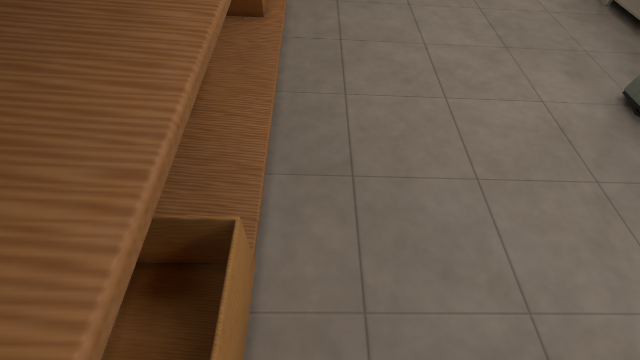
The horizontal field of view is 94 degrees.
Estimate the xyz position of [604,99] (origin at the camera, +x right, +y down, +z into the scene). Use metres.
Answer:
(1.763, -0.499, 1.860)

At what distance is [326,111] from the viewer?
1.660 metres

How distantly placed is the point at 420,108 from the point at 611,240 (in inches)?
40.91

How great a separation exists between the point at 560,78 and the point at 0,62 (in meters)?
2.609

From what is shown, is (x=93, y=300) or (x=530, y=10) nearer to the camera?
(x=93, y=300)

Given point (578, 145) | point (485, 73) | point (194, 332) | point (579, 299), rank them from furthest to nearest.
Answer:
point (485, 73)
point (578, 145)
point (579, 299)
point (194, 332)

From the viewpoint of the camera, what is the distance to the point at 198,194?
4.061ft

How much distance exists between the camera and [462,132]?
5.311 ft

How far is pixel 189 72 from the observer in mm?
486

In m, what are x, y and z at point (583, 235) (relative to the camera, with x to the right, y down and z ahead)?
(1.126, 0.237, 1.283)

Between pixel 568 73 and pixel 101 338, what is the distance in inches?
105.79

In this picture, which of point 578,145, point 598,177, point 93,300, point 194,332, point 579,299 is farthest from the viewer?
point 578,145

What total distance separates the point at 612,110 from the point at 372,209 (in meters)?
1.695

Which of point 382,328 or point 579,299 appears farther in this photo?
point 579,299

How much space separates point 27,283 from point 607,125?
7.974ft

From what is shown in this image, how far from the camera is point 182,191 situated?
1.242 metres

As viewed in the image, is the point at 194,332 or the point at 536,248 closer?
the point at 194,332

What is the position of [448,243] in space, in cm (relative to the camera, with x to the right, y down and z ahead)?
(52.5, 26.0, 122.7)

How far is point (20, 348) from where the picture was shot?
0.253m

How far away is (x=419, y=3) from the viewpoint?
2.512 meters

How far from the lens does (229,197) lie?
1237 millimetres

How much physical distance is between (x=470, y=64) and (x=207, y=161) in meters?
1.792

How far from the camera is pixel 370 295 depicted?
42.87 inches
